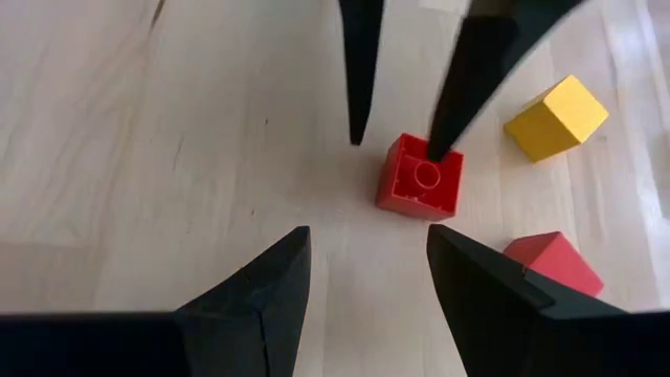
<question>In gripper-forward terms, how far away is the yellow cube from the tips?</question>
<answer>78 mm</answer>
<question>Relative to the TCP, is the yellow cube off to the right? Write 1 for yes and 0 for no.</question>
<answer>1</answer>
<question>Please report the left/right offset of the small red studded block from the gripper.</question>
<answer>right by 30 mm</answer>
